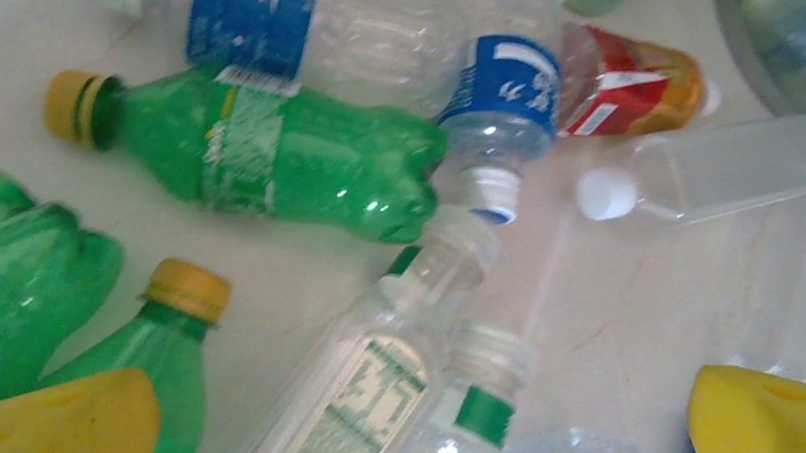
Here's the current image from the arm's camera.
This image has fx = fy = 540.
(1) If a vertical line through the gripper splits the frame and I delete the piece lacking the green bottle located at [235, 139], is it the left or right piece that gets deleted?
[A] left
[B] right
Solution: B
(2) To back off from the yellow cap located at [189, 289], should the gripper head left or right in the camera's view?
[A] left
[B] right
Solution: B
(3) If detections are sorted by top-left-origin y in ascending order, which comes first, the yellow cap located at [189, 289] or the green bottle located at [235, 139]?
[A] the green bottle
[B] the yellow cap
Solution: A
